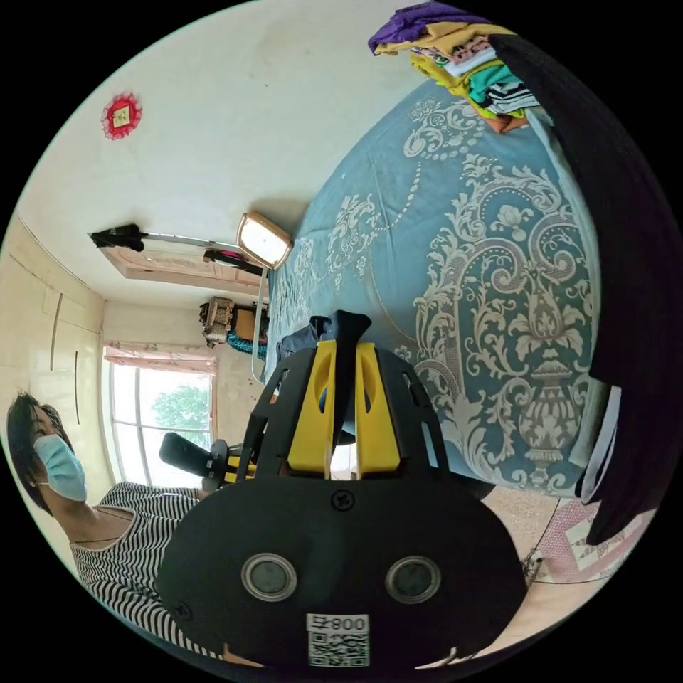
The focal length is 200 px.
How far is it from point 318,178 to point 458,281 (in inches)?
35.59

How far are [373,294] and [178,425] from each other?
13.380 ft

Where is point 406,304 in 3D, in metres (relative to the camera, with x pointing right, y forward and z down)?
(0.113, 0.346, -0.078)

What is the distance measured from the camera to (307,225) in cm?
90.1

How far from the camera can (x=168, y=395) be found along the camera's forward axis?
8.548ft

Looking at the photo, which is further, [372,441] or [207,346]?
[207,346]

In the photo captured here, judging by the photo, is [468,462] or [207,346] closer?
[468,462]

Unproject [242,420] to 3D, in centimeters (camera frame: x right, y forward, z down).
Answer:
(-187.2, 325.5, 133.5)

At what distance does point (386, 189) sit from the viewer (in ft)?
1.352

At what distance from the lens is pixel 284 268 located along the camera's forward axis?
1.188m

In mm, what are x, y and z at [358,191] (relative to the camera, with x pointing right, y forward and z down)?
(45, 525, -500)

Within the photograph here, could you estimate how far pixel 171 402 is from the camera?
103.92 inches

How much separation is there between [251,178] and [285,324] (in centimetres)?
78.9

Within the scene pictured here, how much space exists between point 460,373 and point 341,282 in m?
0.429

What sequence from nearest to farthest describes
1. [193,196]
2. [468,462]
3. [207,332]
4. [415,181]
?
1. [468,462]
2. [415,181]
3. [193,196]
4. [207,332]

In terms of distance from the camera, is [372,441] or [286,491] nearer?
[286,491]

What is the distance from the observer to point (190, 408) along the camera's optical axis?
2.831m

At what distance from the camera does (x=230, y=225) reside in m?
1.054

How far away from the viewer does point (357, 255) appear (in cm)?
50.5

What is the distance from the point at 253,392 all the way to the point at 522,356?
3.830 m

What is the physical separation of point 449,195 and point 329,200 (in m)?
0.624

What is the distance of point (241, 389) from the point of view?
3296 millimetres

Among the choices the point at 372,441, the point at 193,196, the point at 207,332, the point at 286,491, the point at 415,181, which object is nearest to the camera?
the point at 286,491
